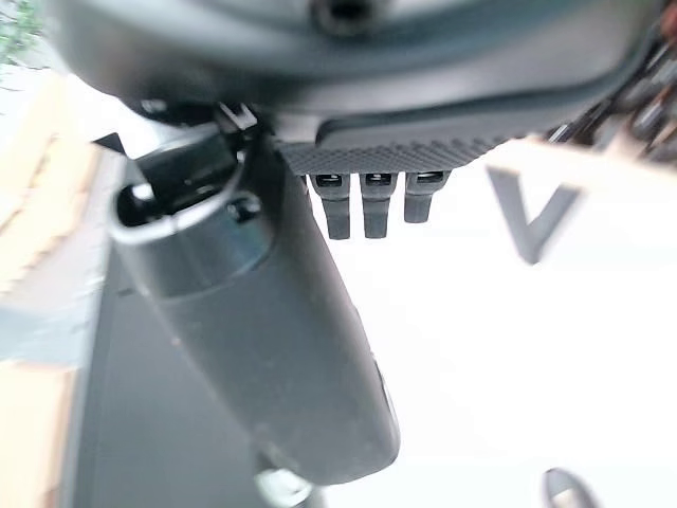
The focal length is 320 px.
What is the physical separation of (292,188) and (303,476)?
0.227 ft

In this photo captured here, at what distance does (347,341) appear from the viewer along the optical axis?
6.7 cm

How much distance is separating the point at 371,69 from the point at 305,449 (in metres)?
0.076

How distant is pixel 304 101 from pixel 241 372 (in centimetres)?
4.9

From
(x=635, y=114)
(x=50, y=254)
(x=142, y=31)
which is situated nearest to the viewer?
(x=142, y=31)

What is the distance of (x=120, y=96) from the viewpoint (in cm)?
4.8

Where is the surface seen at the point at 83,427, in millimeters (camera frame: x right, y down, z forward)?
(-283, 183, 353)

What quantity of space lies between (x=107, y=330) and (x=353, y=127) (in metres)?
0.480

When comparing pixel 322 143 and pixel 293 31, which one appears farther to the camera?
pixel 322 143

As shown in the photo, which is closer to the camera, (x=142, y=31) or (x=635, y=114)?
(x=142, y=31)

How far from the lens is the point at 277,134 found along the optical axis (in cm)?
6.0

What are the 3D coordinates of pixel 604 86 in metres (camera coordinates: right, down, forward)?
(0.041, -0.027, 0.048)

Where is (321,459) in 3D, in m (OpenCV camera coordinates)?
(-0.004, 0.046, 0.075)

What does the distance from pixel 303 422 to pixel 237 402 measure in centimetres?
1.5

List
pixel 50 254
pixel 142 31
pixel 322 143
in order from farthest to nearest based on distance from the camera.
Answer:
pixel 50 254 → pixel 322 143 → pixel 142 31

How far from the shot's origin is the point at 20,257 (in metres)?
0.589

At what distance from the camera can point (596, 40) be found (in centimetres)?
4.2

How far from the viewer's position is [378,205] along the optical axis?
0.531 ft

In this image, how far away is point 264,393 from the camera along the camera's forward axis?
0.209 ft

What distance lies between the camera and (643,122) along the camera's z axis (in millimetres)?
225

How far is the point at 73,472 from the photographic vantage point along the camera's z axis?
327 millimetres
